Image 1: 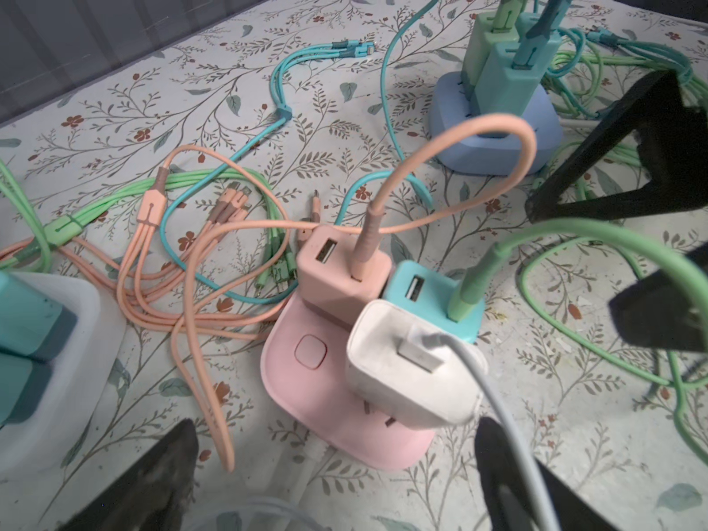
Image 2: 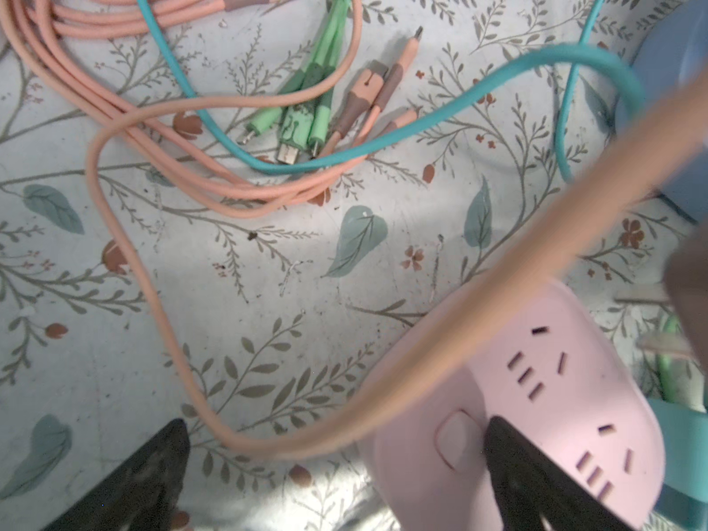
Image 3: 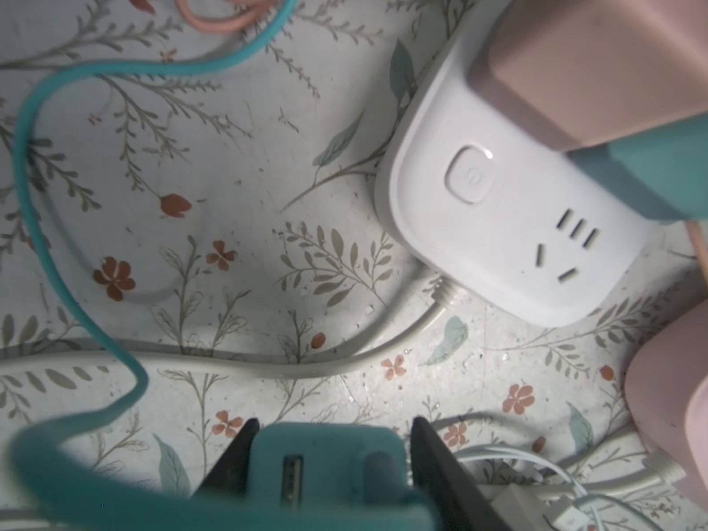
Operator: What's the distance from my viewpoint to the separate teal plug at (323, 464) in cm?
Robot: 7.1 cm
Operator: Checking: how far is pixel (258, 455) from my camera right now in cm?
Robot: 7.2 cm
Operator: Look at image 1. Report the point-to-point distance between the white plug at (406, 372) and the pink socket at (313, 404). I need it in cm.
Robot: 6.9 cm
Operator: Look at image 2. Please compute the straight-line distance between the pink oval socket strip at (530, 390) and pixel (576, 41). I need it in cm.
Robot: 17.8 cm
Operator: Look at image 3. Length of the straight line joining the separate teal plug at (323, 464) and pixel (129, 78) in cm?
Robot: 14.2 cm
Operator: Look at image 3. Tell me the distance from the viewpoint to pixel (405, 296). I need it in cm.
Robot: 14.0 cm
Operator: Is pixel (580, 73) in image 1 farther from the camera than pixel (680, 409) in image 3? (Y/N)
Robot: Y
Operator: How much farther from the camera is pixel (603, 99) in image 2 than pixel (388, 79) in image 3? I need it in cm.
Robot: 4.8 cm
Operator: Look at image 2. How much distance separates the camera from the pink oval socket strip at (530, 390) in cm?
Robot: 10.3 cm
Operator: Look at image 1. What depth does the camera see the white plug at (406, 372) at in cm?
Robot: 10.2 cm
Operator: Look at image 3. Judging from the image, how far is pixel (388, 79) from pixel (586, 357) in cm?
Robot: 15.9 cm
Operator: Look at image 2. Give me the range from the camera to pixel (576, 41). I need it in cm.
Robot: 17.0 cm
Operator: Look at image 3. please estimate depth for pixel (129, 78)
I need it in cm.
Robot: 10.9 cm
